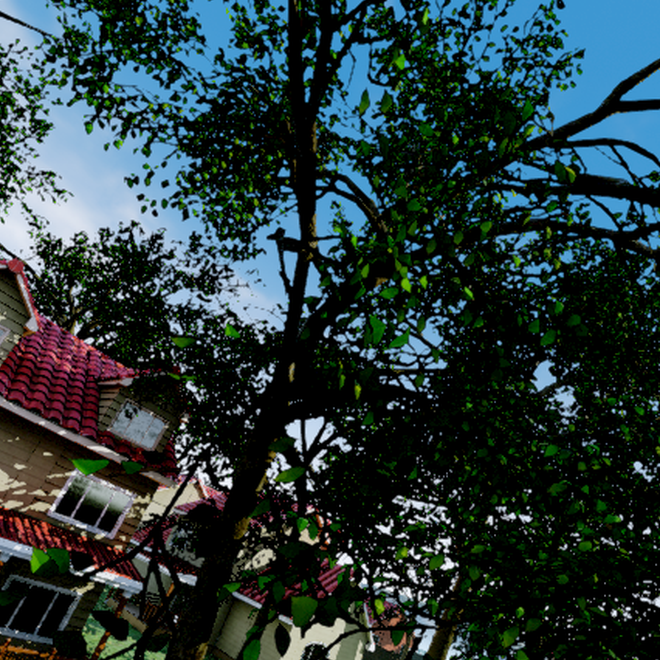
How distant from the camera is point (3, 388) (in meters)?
12.7

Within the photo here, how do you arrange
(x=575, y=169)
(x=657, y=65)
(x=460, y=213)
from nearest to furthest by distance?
(x=575, y=169) → (x=460, y=213) → (x=657, y=65)

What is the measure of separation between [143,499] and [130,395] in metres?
3.23

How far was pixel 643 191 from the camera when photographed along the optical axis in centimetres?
770

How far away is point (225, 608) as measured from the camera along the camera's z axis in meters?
25.8

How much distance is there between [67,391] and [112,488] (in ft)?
10.4

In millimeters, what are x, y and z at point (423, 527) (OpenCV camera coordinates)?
(1200, 2529, 5976)

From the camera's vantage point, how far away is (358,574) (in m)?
5.18

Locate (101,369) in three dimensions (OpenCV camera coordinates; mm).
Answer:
(-7901, 1498, 17520)

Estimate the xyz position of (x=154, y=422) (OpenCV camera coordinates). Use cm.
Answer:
(-551, 300, 1559)

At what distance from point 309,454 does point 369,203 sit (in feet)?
28.2

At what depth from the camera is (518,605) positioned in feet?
9.74

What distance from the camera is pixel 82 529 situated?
13751 mm

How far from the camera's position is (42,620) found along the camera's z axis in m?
12.8

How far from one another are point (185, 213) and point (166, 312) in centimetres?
796

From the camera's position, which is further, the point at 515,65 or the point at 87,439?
the point at 87,439

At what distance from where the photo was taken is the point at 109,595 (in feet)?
89.6

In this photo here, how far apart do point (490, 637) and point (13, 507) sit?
13.6 m

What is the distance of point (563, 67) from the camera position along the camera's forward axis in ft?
37.5

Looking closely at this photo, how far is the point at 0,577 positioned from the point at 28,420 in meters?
4.05

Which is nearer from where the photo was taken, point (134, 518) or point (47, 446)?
point (47, 446)

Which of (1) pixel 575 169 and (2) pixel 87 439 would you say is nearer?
(1) pixel 575 169

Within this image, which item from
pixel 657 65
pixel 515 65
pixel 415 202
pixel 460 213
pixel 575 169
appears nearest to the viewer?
pixel 415 202
